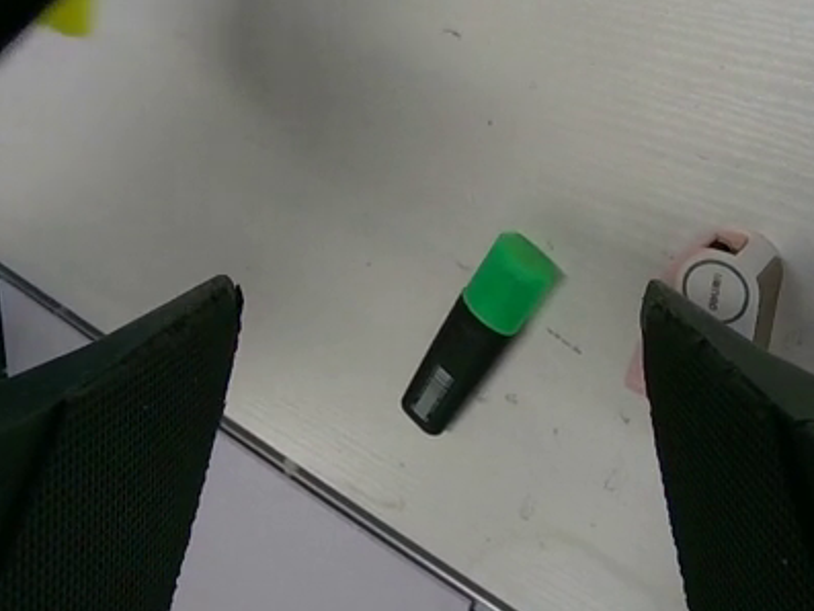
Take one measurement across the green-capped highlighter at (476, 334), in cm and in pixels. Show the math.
Physical size ≈ 2.5 cm
Endpoints: (448, 315), (500, 351)
Size in the image = sqrt((500 - 448)^2 + (351 - 315)^2) = 63 px
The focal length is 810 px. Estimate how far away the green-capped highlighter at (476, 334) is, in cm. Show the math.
Depth = focal length * physical size / size in the image = 810 * 2.5 / 63 = 32.1 cm
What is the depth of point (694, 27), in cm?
25.6
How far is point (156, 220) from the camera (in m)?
0.446
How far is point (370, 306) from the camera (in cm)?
37.0
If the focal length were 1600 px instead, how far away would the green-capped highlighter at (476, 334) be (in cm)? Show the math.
Depth = focal length * physical size / size in the image = 1600 * 2.5 / 63 = 63.5 cm
